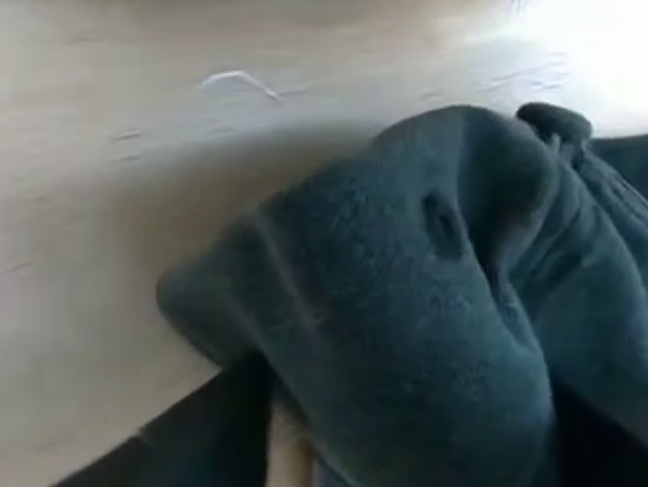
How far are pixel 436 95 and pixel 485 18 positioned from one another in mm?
25

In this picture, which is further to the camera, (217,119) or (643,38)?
(643,38)

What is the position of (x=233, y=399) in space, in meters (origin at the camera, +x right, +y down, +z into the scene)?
(-0.012, 0.021, 0.086)

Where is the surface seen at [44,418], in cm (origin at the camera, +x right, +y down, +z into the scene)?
(-4.7, 3.0, 10.9)

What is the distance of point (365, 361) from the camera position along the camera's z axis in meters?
0.089

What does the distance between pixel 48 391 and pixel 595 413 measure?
8.7 centimetres

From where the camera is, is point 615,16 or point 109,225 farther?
point 615,16

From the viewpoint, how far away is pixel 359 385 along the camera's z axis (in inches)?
3.53

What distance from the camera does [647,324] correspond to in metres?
0.113

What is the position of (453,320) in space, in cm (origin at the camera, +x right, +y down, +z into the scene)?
(1.9, 1.1, 9.0)

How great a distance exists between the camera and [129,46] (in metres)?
0.114

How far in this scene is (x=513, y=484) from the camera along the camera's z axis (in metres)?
0.087

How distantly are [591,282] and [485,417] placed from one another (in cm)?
4.0

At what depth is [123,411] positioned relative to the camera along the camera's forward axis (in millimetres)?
115

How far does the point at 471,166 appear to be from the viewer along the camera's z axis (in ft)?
0.355

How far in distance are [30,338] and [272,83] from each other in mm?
64

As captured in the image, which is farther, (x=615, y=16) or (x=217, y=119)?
(x=615, y=16)

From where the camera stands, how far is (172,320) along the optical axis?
4.56 inches

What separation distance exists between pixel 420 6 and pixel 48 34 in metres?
0.078

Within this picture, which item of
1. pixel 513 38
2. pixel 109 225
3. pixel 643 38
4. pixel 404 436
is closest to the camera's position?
pixel 404 436

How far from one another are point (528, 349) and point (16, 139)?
8.7cm

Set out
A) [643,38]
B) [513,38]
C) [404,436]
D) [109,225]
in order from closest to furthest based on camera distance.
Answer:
[404,436], [109,225], [513,38], [643,38]

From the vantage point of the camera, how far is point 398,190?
9.5 cm
